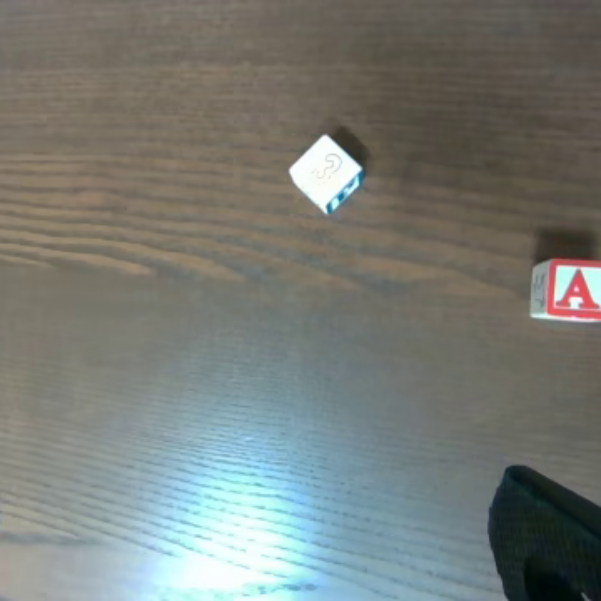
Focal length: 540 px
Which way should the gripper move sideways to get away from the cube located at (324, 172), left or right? Left.
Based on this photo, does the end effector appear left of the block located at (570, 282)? Yes.
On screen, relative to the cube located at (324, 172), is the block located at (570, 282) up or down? Down.
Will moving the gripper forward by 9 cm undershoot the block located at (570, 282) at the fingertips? Yes.
